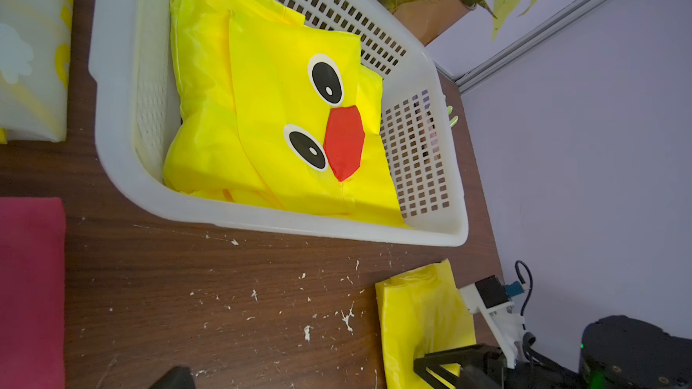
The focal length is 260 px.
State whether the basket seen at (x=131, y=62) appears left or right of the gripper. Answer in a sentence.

To bring the tool in line with the basket seen at (x=131, y=62), nudge it left.

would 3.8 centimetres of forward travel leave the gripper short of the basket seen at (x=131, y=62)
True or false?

True

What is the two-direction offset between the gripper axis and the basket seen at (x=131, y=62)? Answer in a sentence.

It's 9.9 centimetres to the left and 9.6 centimetres up in the gripper's frame.

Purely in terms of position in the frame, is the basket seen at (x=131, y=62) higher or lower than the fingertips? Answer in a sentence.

The basket seen at (x=131, y=62) is higher in the frame.

